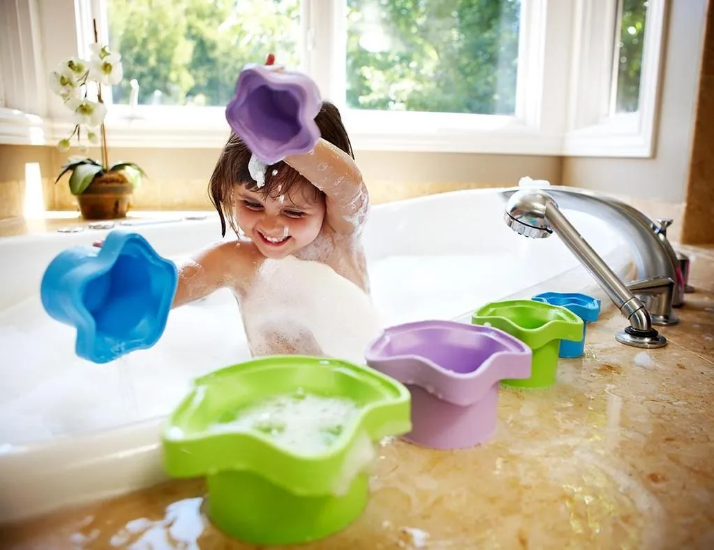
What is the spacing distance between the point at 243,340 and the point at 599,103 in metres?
1.65

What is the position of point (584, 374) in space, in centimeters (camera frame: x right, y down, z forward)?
(27, 12, 67)

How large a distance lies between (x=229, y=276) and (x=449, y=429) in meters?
0.66

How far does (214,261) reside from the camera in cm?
104

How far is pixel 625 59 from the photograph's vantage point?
2.06 metres

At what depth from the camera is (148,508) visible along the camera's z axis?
409 mm

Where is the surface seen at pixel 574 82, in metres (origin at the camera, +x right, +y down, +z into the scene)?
(0.83, -0.74, 2.21)

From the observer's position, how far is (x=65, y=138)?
71.3 inches

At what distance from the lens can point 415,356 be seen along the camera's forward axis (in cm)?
48

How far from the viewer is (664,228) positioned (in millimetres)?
984

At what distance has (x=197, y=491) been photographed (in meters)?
0.42

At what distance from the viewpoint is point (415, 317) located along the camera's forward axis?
159cm

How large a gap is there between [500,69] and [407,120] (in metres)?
0.46

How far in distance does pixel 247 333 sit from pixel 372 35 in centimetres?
155

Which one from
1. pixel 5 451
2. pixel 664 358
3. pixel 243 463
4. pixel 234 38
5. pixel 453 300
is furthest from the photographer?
pixel 234 38

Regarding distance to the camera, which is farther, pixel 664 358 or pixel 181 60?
pixel 181 60

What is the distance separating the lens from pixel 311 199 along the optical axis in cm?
94

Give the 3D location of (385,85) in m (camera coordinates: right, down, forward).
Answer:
(0.11, -0.75, 2.29)

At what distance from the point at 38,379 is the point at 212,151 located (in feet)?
3.93

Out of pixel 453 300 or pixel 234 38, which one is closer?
pixel 453 300

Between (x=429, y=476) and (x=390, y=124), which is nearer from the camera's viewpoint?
(x=429, y=476)

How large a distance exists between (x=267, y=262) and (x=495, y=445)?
653 millimetres

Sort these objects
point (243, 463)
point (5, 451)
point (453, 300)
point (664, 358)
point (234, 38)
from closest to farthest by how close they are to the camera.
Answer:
1. point (243, 463)
2. point (5, 451)
3. point (664, 358)
4. point (453, 300)
5. point (234, 38)
